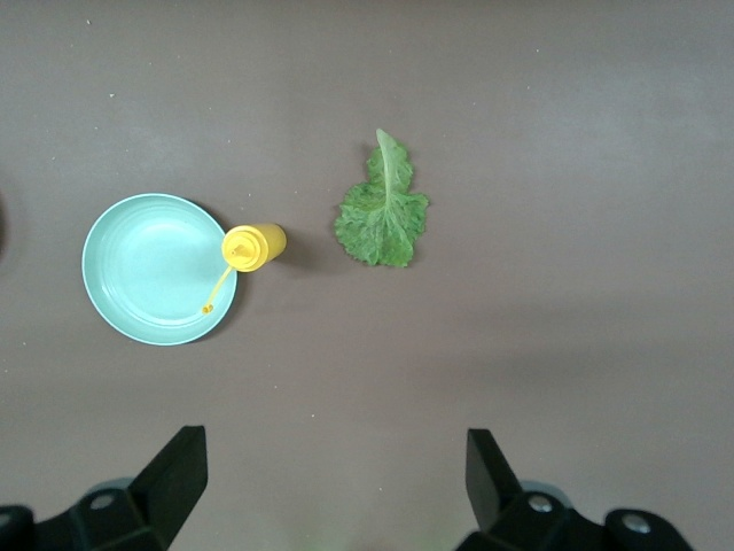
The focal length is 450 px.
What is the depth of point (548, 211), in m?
0.595
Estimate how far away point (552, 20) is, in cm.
55.7
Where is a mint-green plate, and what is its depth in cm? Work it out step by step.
Location: (154, 264)
Edges: (137, 195), (178, 343)
Apparent size = sqrt((178 - 137)**2 + (343 - 195)**2) = 154 px
True size ~ 19.9 cm
Depth = focal length * true size / apparent size = 450 * 19.9 / 154 = 58.1 cm
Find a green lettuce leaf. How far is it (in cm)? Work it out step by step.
Location: (379, 226)
Edges: (362, 259), (409, 163)
Apparent size = sqrt((409 - 362)**2 + (259 - 163)**2) = 107 px
True size ~ 13.8 cm
Depth = focal length * true size / apparent size = 450 * 13.8 / 107 = 58.0 cm
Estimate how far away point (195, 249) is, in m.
0.586
